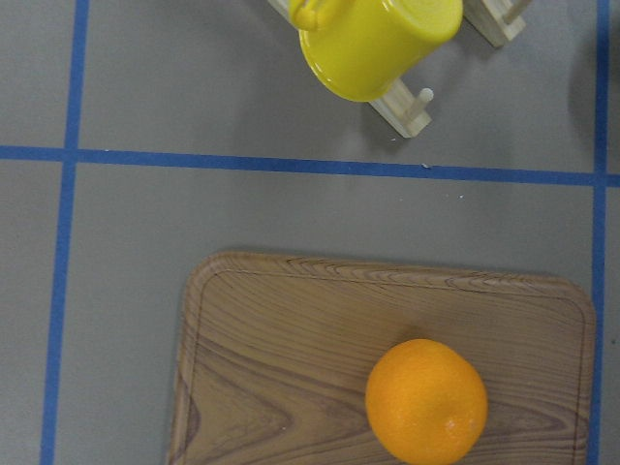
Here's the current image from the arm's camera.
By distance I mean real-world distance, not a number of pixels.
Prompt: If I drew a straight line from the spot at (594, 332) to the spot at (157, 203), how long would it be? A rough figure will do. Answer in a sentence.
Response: The spot at (594, 332) and the spot at (157, 203) sit about 341 mm from each other.

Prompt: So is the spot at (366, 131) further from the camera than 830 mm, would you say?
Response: no

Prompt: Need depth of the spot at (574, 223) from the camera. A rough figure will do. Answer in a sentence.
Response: The spot at (574, 223) has a depth from the camera of 347 mm.

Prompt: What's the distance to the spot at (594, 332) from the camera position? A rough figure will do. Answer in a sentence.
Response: The spot at (594, 332) has a depth from the camera of 334 mm.

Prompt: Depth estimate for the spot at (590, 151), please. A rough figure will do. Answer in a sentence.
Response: In camera coordinates, the spot at (590, 151) has a depth of 349 mm.

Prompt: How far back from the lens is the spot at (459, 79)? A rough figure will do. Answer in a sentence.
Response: The scene depth at the spot at (459, 79) is 348 mm.

